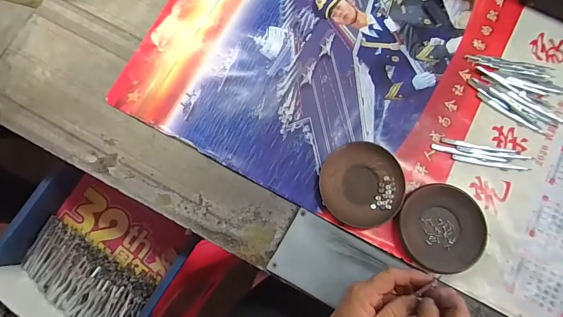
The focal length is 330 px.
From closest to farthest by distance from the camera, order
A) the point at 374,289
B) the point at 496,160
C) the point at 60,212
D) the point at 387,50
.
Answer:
the point at 374,289
the point at 496,160
the point at 387,50
the point at 60,212

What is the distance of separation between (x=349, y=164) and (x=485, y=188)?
19.4 cm

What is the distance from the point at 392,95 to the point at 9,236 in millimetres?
673

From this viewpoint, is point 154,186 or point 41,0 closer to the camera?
point 154,186

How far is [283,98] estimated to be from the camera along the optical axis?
50.0 cm

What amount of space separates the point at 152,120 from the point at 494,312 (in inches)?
21.15

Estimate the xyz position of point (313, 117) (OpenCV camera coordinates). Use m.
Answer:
(0.048, -0.061, 0.491)

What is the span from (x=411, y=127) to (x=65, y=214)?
0.645 meters

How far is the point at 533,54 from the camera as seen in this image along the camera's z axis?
515mm

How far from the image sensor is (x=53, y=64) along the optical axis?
0.521 metres

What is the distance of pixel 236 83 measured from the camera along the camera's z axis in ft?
1.665

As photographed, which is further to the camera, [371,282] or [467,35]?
[467,35]

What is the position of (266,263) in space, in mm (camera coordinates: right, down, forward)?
(-20, 142, 448)

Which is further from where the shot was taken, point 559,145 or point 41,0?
point 41,0

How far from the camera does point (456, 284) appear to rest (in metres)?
0.432

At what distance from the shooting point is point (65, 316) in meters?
0.567

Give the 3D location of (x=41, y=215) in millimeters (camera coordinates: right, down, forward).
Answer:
(-441, 105, 607)

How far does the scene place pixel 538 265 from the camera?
0.436 meters

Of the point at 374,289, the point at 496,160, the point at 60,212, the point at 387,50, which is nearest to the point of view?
the point at 374,289

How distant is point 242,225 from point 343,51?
305mm

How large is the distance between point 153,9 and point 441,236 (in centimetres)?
55.3

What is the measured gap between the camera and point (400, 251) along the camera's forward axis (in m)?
0.441

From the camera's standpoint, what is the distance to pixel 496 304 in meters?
0.421
